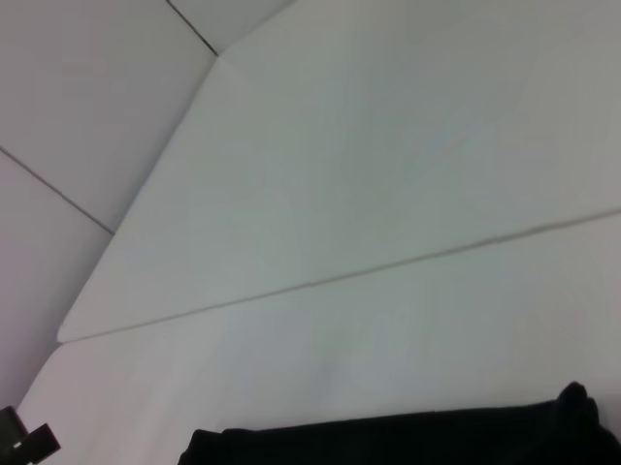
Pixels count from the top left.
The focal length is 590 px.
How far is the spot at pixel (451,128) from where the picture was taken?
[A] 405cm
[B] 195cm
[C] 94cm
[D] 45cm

[D] 45cm

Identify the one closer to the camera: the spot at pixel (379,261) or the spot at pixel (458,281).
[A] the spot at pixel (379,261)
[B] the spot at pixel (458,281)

[B] the spot at pixel (458,281)

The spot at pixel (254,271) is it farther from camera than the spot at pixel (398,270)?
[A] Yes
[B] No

[A] Yes

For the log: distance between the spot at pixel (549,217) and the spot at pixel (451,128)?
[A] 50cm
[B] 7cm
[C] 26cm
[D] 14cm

[D] 14cm

